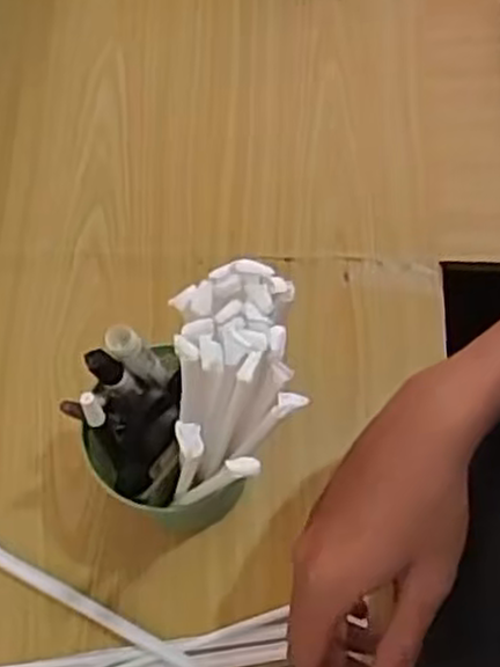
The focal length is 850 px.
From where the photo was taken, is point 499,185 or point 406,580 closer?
point 406,580

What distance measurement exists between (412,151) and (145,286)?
220mm

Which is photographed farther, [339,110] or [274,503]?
[339,110]

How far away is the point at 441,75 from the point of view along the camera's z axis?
0.655 metres

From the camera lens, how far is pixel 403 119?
641 millimetres

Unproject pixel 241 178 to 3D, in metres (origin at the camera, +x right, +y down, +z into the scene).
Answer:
(-0.006, -0.112, 0.629)

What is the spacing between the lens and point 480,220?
0.606 m

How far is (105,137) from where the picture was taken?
0.646 meters

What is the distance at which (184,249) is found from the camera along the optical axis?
603 millimetres

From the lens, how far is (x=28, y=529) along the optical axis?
537 mm

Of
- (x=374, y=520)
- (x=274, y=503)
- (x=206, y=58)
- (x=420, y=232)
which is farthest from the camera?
(x=206, y=58)

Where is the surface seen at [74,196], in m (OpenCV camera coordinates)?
(-0.127, -0.099, 0.629)

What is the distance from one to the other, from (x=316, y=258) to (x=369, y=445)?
222mm

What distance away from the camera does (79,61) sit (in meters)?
0.673

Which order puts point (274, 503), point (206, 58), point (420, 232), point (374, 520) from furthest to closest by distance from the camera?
point (206, 58) > point (420, 232) > point (274, 503) > point (374, 520)

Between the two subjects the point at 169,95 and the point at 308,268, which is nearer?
the point at 308,268

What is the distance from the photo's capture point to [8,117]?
2.188 ft

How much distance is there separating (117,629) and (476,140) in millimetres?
424

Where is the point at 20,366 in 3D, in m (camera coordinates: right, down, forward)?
(-0.157, 0.023, 0.592)

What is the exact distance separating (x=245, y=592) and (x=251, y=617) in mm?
16

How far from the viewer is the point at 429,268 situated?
59.7 cm

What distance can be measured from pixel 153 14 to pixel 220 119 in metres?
0.109

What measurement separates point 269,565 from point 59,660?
13.7 cm
